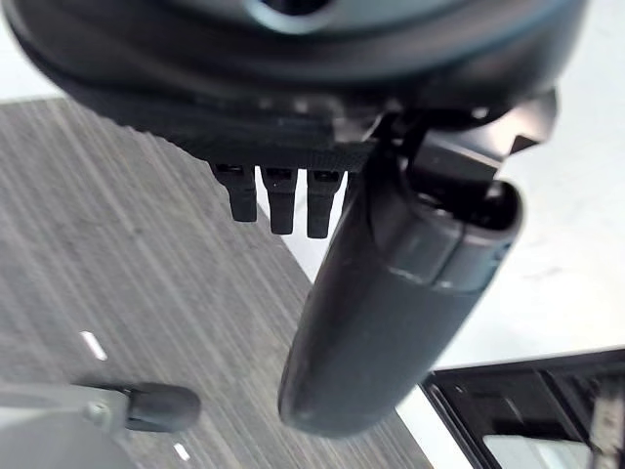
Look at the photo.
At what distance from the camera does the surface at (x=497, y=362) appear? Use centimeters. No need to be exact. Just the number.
52

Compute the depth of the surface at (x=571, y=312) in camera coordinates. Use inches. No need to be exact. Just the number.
16

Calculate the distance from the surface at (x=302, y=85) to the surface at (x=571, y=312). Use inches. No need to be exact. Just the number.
20

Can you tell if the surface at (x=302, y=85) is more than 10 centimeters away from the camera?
No.

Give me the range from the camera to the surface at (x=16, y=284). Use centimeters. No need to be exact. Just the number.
54

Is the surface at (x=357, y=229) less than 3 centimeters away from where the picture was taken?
No.

